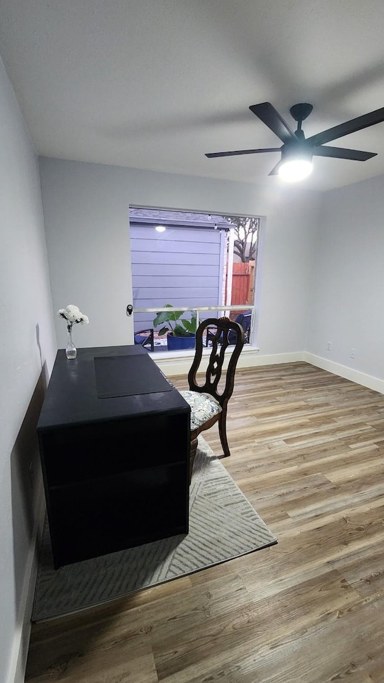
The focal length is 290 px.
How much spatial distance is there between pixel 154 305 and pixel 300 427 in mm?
3582

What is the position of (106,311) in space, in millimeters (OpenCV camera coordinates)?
(-991, -351, 3435)

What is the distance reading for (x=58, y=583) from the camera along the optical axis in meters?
1.29

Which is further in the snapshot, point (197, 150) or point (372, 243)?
point (372, 243)

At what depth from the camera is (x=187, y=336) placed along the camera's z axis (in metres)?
4.11

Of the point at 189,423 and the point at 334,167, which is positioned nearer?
the point at 189,423

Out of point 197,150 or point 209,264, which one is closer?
point 197,150

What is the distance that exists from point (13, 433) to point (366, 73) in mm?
2446

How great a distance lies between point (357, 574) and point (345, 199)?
12.9 feet

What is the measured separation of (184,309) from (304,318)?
1897 millimetres

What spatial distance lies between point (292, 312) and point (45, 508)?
12.5 feet

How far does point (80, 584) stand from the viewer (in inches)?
50.7

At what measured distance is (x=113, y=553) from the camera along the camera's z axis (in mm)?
1445

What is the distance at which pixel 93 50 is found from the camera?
1.46m

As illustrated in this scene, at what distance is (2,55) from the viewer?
150 cm

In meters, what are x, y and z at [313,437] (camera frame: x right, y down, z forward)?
(1.05, 0.83, 2.48)

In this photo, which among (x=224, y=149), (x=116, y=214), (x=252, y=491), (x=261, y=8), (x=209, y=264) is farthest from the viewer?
(x=209, y=264)

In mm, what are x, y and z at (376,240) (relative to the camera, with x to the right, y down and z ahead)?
(2125, -1152, 3391)

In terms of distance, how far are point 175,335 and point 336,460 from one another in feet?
8.37

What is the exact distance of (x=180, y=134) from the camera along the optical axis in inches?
91.8

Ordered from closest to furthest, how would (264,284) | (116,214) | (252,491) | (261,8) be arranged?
(261,8)
(252,491)
(116,214)
(264,284)

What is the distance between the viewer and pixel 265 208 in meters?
3.83

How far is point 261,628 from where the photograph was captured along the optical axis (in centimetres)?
113
